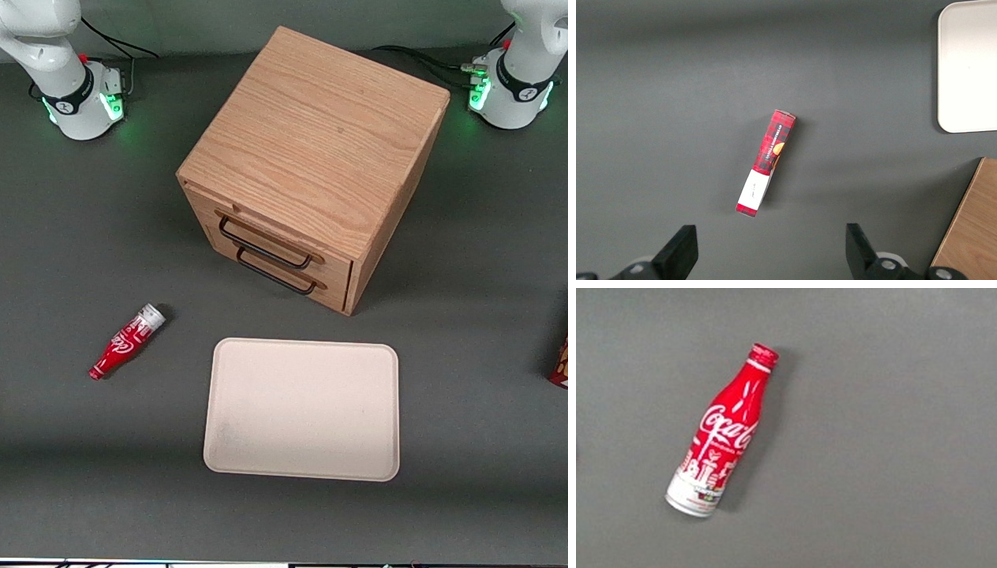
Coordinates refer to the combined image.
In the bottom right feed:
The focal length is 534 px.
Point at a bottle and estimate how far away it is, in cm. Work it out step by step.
Location: (725, 429)
Opposite edges: (683, 512), (768, 348)
Size in the image = sqrt((768 - 683)**2 + (512 - 348)**2) = 185 px
Real size ~ 19.4 cm
Depth = focal length * real size / size in the image = 534 * 19.4 / 185 = 56.0 cm
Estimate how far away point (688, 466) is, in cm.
55.0
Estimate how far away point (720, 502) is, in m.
0.600
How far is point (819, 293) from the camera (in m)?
0.567
